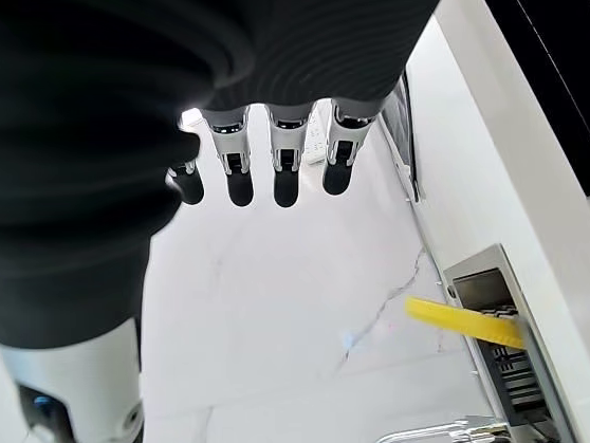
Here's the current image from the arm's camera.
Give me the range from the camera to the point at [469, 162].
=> 35.9 centimetres.
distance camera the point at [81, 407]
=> 6.7 centimetres.
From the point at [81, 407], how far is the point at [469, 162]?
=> 38.1 centimetres.
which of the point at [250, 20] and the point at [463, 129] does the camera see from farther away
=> The point at [463, 129].
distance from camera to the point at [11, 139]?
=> 4.2 centimetres.
